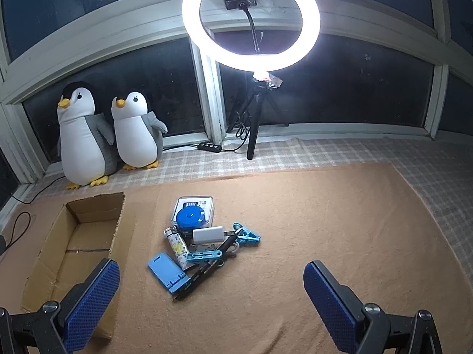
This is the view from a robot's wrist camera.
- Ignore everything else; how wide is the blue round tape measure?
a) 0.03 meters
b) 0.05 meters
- b)
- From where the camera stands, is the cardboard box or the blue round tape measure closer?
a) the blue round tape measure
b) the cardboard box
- a)
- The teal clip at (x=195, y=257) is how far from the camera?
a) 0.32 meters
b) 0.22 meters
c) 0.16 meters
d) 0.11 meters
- a)
